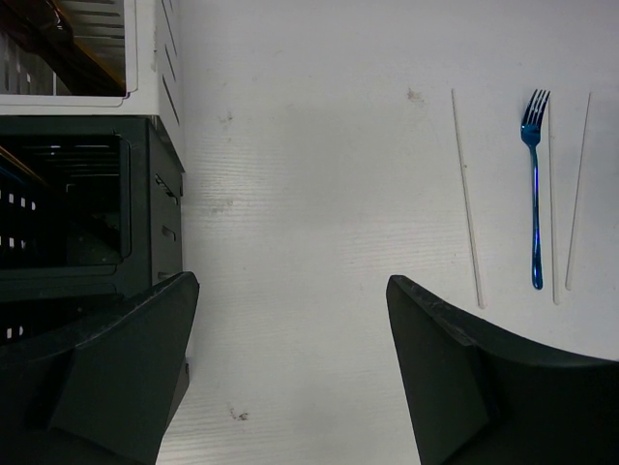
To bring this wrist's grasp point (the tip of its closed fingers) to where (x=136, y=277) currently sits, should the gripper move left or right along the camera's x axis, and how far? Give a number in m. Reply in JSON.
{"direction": "left", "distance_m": 0.086}

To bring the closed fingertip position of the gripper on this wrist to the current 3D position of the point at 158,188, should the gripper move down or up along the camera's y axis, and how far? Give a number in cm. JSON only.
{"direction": "up", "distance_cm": 4.8}

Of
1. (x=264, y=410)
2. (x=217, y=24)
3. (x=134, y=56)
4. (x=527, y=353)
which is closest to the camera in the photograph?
(x=527, y=353)

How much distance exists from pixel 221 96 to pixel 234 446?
31.9 centimetres

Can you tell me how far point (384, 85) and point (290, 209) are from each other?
0.17 meters

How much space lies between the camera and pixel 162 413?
0.12 m

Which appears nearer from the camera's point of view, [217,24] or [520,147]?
[217,24]

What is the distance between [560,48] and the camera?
433mm

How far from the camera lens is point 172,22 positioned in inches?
12.53

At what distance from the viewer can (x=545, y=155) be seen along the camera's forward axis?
41.4cm

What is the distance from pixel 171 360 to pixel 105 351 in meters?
0.04

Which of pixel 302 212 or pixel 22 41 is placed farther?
pixel 302 212

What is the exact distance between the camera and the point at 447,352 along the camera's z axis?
0.289 feet

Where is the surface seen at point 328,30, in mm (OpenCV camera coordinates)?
(23, -214, 387)

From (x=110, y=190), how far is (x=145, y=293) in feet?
0.77

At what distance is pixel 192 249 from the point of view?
0.34m

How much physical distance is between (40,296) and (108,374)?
0.14 metres

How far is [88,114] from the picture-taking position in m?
0.21

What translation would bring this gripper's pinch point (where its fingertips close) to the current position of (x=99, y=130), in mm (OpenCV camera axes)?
(-111, -78, 63)

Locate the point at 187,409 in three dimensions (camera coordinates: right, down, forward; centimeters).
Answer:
(-10.2, 14.7, 32.4)

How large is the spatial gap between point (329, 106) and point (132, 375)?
334 millimetres

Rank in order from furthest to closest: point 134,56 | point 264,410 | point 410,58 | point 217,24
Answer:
1. point 410,58
2. point 217,24
3. point 264,410
4. point 134,56

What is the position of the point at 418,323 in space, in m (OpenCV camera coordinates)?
(0.033, 0.025, 0.110)

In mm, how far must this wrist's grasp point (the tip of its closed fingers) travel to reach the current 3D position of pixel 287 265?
204

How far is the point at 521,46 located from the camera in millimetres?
425

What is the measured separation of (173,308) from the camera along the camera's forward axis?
126 mm

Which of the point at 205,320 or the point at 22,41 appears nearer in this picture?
the point at 22,41
